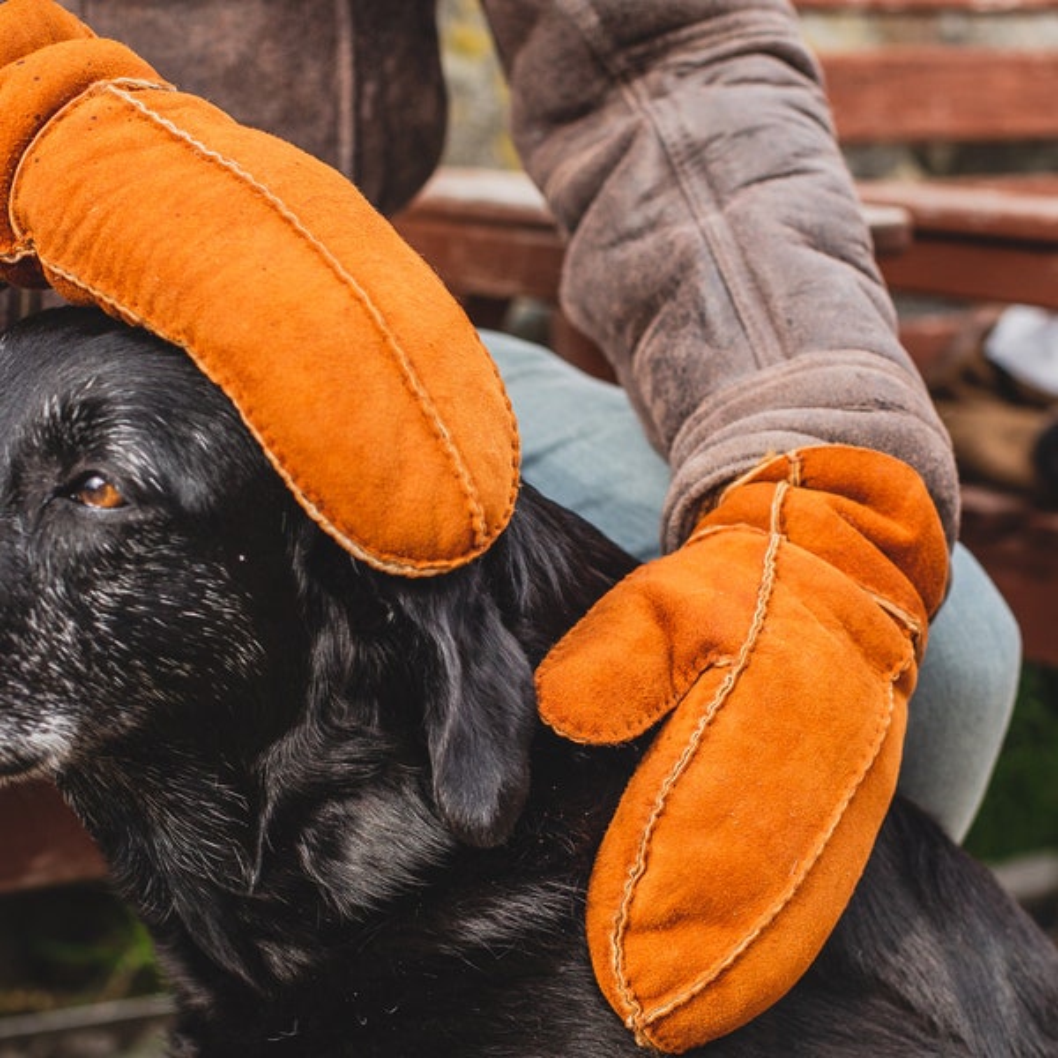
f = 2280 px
The orange sheepskin mitten at (750,732) is approximately 0.15 m in width.
In camera coordinates, the orange sheepskin mitten at (750,732) has a depth of 0.93 m.
At full length, the orange sheepskin mitten at (750,732) measures close to 0.26 m.
